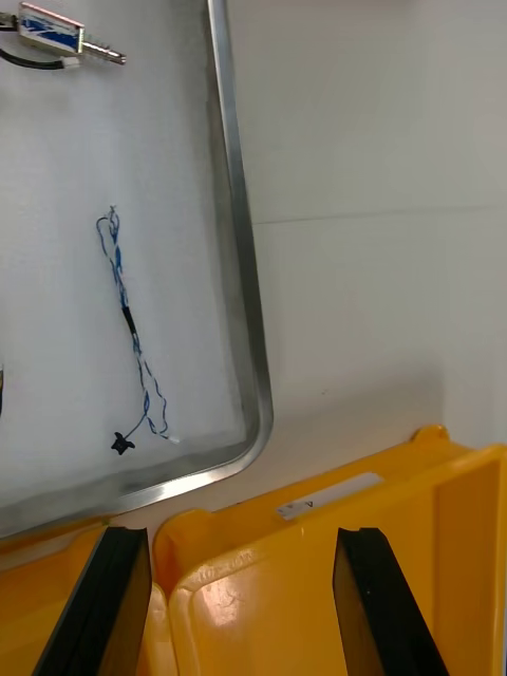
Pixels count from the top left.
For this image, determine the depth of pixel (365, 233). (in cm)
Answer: 33.7 cm
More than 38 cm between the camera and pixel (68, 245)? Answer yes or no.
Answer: no
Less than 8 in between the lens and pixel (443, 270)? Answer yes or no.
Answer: no
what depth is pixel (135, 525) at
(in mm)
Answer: 295 mm
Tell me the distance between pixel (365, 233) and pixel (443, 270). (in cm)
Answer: 9.7 cm
